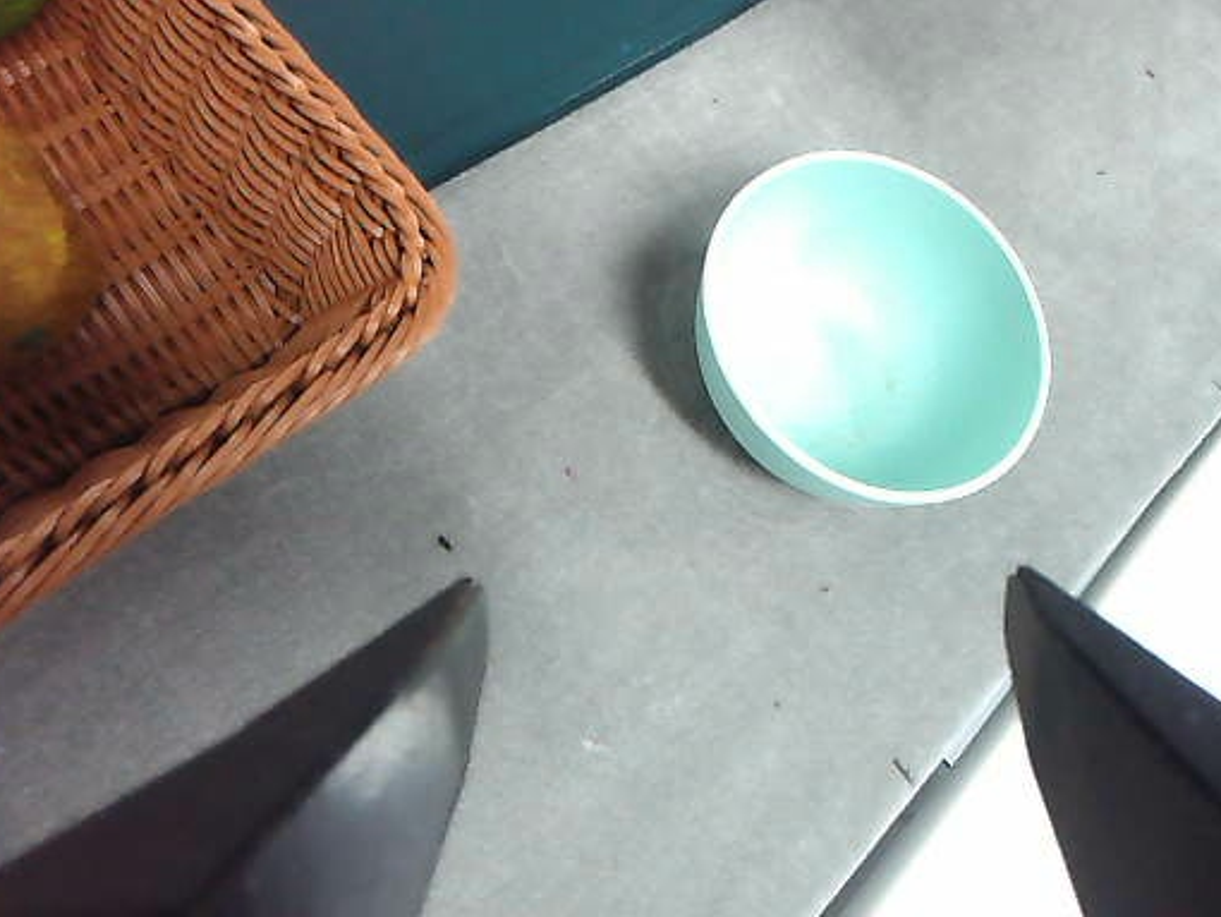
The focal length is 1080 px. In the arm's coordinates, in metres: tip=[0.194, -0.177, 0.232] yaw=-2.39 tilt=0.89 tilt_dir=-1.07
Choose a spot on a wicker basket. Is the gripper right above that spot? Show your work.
Wicker basket: at (278, 259)
Spot straight below the gripper: (529, 802)
Error right in the picture ≈ -0.090 m
Error up in the picture ≈ 0.141 m
Picture right, in the arm's axes = (cos(yaw), sin(yaw)) = (cos(-2.39), sin(-2.39)) = (-0.731, -0.683)
Picture up, in the arm's axes = (-sin(yaw), cos(yaw)) = (0.683, -0.731)
Move = error right × picture right + error up × picture up = -0.090 × (-0.731, -0.683) + 0.141 × (0.683, -0.731) = (0.162, -0.042) m
Target = tip + move = (0.194, -0.177) + (0.162, -0.042) = (0.356, -0.219) m
Length of the move = √(0.162² + (-0.042)²) = 0.167 m
Lined up (within 0.02 m)? 0.167 ≥ 0.02, so no
